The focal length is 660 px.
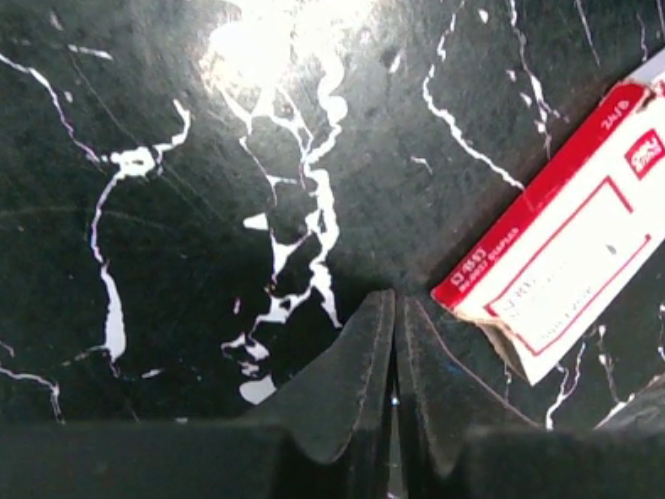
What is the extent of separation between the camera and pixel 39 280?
12.0 centimetres

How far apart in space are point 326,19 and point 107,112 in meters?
0.041

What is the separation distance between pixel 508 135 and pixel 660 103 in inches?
1.46

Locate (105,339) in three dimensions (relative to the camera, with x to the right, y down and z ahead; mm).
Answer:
(-42, 17, 130)

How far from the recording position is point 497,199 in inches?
5.97

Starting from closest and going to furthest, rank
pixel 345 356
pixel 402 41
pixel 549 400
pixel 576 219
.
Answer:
1. pixel 345 356
2. pixel 402 41
3. pixel 576 219
4. pixel 549 400

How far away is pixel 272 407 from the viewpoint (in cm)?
8.6

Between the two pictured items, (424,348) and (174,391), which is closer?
(424,348)

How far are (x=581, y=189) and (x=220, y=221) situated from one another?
0.080 meters

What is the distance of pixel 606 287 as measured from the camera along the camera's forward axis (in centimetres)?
16.2

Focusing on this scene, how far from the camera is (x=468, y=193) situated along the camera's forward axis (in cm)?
14.8

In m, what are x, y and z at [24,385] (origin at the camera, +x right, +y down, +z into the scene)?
(-0.056, 0.025, 0.127)

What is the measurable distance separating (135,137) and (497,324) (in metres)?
0.089

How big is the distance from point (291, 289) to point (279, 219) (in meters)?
0.016

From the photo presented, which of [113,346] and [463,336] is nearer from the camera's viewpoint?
[113,346]

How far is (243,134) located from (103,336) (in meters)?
0.046

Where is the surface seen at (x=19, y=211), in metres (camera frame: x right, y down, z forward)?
(-0.052, -0.006, 0.115)

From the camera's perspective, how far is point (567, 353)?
0.184 metres

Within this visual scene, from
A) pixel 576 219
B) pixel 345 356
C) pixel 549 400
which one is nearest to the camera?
pixel 345 356

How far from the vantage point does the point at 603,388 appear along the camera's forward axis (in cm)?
19.7

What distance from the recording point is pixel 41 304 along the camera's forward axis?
12.2 cm

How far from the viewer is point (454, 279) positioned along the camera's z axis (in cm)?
15.1

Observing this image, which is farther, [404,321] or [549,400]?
[549,400]
